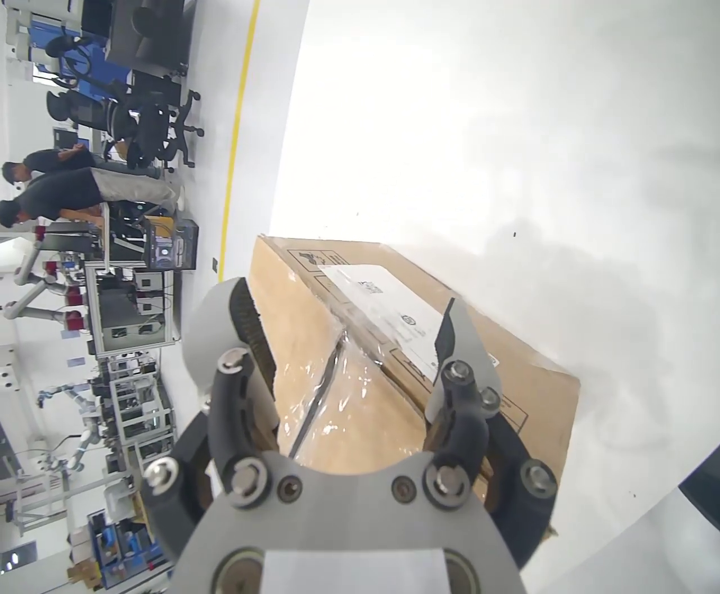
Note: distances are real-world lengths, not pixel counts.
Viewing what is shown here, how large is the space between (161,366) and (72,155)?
328.5 cm

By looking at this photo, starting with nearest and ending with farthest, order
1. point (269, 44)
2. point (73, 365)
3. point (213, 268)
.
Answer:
point (269, 44), point (213, 268), point (73, 365)

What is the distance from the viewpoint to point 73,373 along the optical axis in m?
4.157

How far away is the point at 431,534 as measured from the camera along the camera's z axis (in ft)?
0.168

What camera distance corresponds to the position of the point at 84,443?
350.3cm

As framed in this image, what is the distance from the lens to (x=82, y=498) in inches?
153.62

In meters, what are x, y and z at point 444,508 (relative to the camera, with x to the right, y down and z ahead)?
(0.020, 0.044, 0.054)

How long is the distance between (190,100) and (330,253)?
112.90 inches

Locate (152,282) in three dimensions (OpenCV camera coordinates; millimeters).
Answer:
(-2172, -175, 2875)

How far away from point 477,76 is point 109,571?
681.5 centimetres

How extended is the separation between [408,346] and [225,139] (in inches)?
92.25

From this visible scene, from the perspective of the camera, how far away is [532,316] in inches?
9.12

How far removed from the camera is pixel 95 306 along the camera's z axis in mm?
2659

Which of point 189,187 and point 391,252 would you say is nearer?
point 391,252

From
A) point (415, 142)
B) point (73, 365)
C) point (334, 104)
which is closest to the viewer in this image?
point (415, 142)

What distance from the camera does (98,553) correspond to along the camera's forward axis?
3683 millimetres

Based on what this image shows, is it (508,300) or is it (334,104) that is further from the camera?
(334,104)

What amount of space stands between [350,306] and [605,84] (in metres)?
0.247

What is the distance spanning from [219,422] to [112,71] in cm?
401.4

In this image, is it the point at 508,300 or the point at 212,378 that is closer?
the point at 212,378

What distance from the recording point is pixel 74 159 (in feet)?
7.386

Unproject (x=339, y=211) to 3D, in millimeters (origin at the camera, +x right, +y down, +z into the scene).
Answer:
(-16, -123, 378)

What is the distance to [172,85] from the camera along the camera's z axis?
2.428 m
